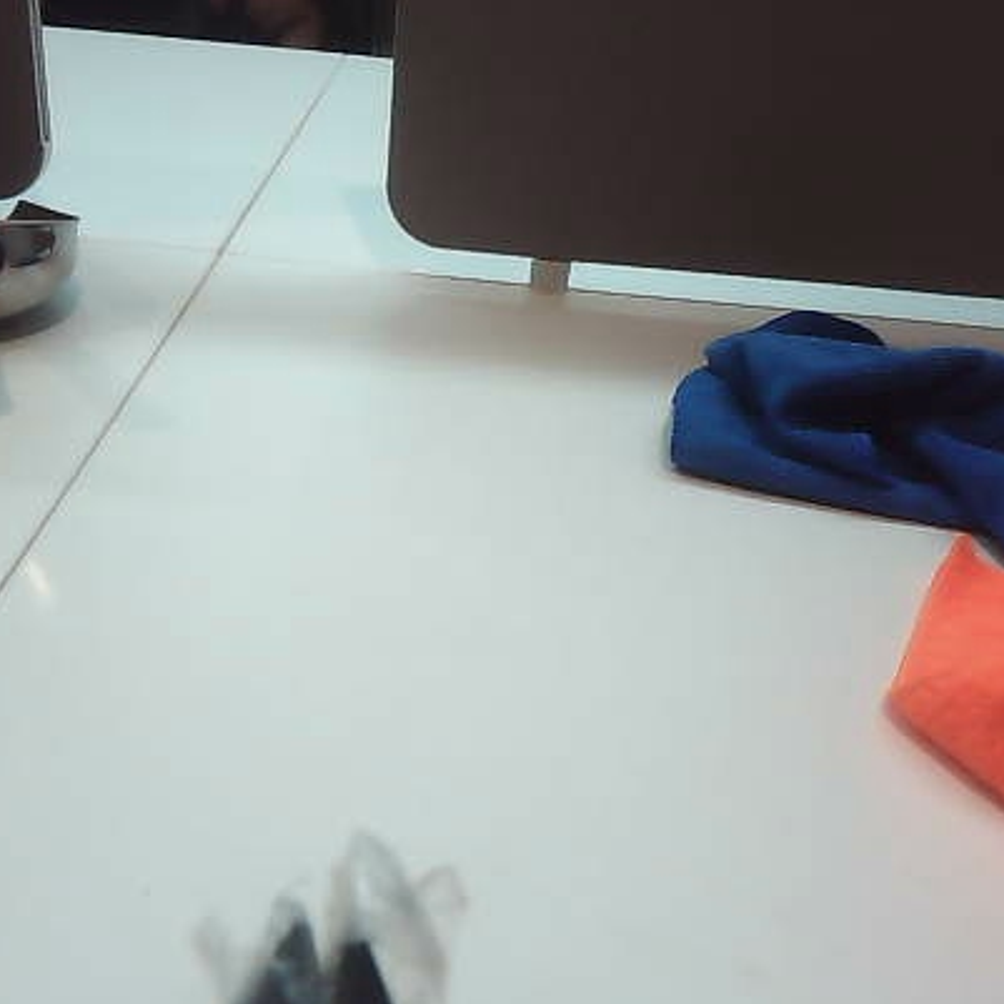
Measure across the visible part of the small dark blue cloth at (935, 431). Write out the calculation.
Real span ≈ 7.7 cm
Edges: (910, 516), (961, 348)
Apparent span = √((961 - 910)² + (516 - 348)²) = 176 px
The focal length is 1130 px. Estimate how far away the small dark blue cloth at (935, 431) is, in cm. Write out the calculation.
Depth = focal length · real span / apparent span = 1130 · 7.7 / 176 = 49.4 cm
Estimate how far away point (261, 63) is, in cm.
123.3
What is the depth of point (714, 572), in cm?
42.9
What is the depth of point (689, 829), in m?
0.31
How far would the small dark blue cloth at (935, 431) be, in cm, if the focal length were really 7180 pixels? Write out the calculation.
Depth = focal length · real span / apparent span = 7180 · 7.7 / 176 = 314.1 cm
